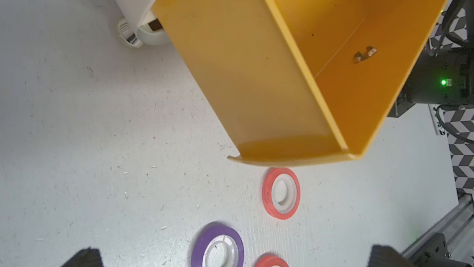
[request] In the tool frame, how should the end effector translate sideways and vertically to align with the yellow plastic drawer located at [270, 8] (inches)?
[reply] right by 0.7 inches, up by 2.7 inches
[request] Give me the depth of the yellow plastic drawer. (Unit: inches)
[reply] approx. 3.8 inches
